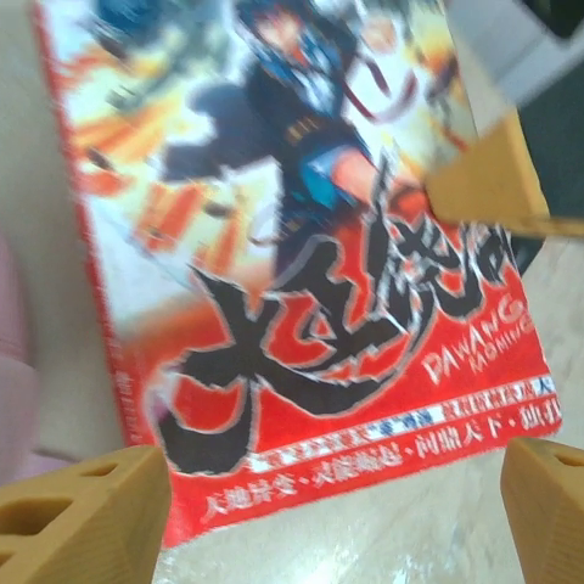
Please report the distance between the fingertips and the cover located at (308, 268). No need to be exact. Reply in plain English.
About 3in.
